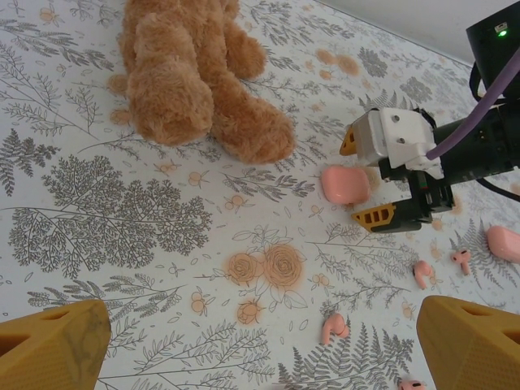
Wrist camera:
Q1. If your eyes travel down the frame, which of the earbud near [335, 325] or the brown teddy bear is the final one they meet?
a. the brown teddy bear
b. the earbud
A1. b

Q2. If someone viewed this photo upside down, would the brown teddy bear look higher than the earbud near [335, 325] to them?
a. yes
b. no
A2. b

